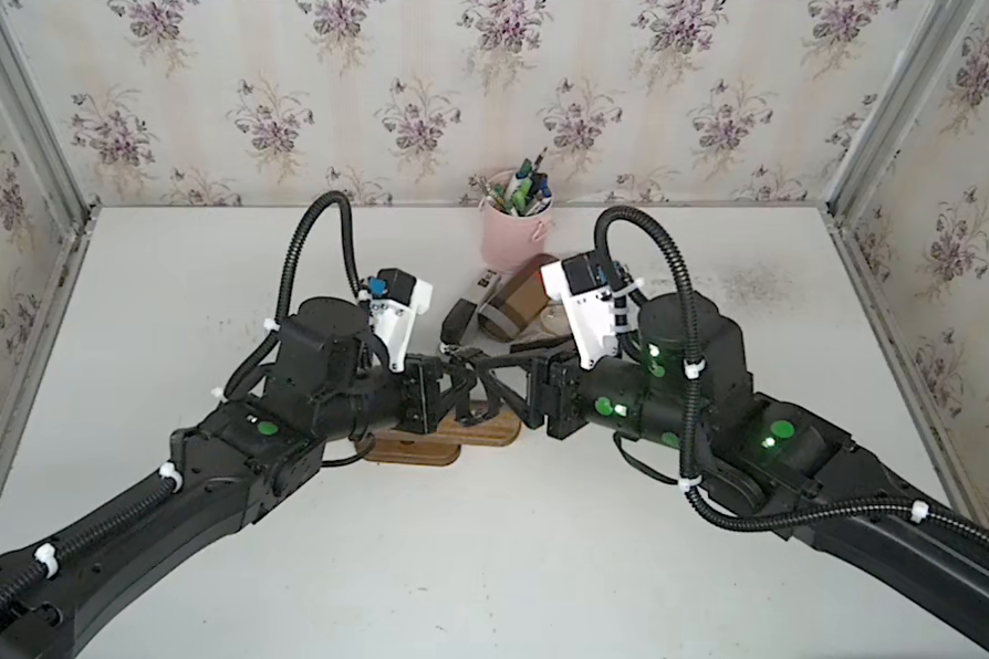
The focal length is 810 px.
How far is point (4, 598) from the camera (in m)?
0.431
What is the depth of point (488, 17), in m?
1.043
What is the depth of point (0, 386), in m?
1.061
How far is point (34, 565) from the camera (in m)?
0.441
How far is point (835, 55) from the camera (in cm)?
108.2
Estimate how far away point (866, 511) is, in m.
0.500
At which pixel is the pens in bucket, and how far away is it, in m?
(528, 191), 1.069 m
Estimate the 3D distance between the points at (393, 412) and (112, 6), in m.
0.662
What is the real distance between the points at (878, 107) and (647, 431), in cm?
78.0
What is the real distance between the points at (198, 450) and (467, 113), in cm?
71.2
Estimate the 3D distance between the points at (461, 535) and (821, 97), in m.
0.776
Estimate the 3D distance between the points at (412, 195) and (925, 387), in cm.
75.9
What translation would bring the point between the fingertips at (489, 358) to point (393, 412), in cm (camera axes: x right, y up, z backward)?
-8.5, -4.5, 2.6
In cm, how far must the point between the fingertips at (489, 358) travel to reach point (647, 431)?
16.6
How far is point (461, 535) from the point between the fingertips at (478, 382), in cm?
21.7
